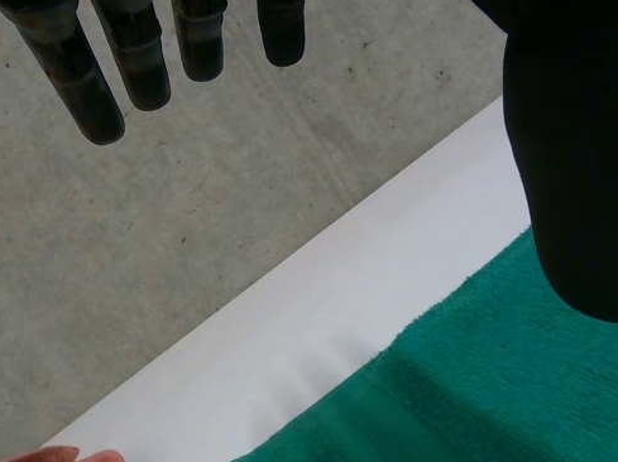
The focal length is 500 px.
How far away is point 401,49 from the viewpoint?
0.687 m

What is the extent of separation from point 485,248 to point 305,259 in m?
0.286

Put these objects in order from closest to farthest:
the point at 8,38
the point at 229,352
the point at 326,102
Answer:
the point at 229,352
the point at 8,38
the point at 326,102

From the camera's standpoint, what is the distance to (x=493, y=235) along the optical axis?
0.352 m

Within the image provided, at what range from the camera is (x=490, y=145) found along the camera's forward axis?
538mm

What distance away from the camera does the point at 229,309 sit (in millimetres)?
605

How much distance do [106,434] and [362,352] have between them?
30.8 centimetres

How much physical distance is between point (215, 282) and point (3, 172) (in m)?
0.277

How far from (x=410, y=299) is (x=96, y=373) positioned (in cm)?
44.6

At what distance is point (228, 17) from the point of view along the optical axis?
2.031ft

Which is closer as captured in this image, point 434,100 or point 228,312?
point 228,312

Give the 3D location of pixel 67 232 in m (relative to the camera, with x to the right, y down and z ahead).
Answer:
(-0.289, 0.003, 0.585)

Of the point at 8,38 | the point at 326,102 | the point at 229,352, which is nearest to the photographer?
the point at 229,352

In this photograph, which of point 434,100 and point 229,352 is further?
point 434,100

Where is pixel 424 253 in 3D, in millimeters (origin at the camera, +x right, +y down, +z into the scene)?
(91, 18, 396)

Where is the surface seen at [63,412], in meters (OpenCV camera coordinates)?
(-0.306, 0.226, 0.598)

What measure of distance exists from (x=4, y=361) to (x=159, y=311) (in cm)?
19.0

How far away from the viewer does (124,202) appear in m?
0.601

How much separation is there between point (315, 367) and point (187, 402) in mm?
149

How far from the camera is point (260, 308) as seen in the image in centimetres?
53.1

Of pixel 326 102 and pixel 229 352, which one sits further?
pixel 326 102

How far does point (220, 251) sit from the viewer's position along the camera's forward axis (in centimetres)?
63.9

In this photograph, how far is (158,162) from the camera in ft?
1.998
